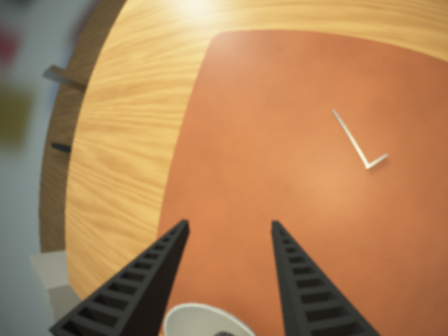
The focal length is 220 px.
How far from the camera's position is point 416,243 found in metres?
0.117

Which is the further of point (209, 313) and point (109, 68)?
point (109, 68)

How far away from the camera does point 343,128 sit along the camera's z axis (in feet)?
0.509

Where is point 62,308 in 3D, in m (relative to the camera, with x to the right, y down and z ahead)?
(-1.195, 0.979, 0.999)

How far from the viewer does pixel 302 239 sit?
16.5 centimetres

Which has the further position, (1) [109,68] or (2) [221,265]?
(1) [109,68]

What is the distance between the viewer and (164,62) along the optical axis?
0.267 meters

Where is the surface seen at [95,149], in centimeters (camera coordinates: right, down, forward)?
(-22.2, -3.2, 32.5)

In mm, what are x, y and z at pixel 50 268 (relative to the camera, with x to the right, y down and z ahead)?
(-1353, 752, 1147)

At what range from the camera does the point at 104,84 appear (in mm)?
342

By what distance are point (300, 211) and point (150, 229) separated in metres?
0.176

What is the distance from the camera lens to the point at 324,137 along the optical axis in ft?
0.540

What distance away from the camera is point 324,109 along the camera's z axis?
0.166 m

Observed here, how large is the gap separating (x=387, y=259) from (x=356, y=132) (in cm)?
11.3

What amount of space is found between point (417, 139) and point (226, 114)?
18.1 centimetres

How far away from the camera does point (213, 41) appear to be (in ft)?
0.757

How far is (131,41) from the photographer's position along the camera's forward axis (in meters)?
0.322

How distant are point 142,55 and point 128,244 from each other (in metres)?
0.282

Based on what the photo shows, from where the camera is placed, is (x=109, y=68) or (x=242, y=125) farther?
(x=109, y=68)

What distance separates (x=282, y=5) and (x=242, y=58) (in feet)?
0.287

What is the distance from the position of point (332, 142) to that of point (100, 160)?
32.8 centimetres
